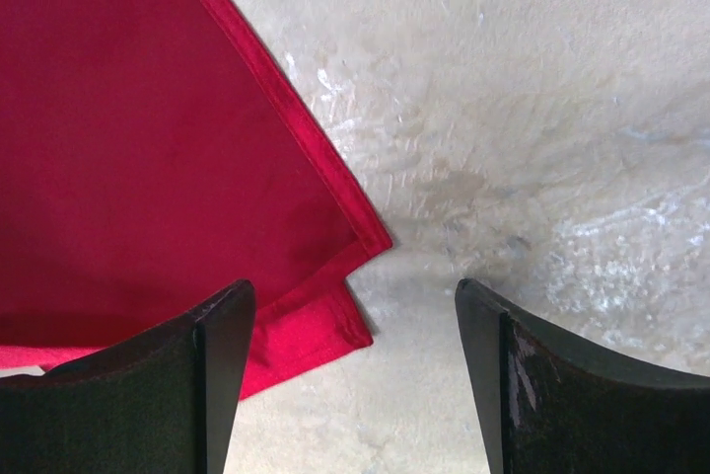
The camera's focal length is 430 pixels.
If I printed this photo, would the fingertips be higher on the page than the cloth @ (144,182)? No.
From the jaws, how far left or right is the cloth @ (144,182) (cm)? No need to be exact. Approximately 9 cm to the left.
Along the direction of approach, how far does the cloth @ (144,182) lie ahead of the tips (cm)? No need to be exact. Still 5 cm.
